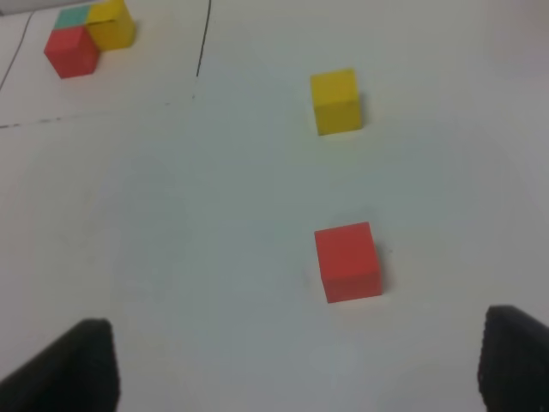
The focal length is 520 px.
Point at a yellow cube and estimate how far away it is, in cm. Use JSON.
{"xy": [335, 101], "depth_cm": 45.5}
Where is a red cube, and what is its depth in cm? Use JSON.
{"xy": [346, 262], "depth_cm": 36.5}
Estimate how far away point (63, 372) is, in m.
0.094
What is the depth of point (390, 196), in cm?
43.7
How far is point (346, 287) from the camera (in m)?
0.370
